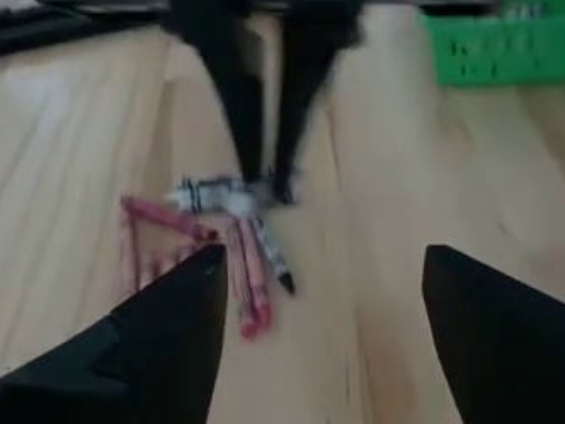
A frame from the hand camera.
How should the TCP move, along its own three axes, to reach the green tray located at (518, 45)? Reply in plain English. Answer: 5.7 inches to the right, 0.5 inches up and 11.0 inches forward in the hand's frame.
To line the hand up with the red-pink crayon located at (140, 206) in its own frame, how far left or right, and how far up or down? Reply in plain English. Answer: To line the gripper up with the red-pink crayon located at (140, 206) in its own frame, it should move 4.3 inches to the left and 3.5 inches down.
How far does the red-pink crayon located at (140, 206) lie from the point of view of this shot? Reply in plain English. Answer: The depth is 14.6 inches.
